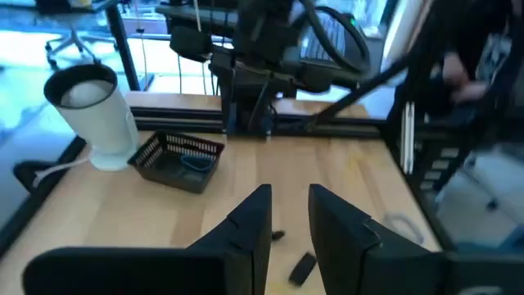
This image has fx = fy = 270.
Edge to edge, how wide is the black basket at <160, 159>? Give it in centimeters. 15.7 cm
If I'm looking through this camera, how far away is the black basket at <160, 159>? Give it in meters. 0.572 m
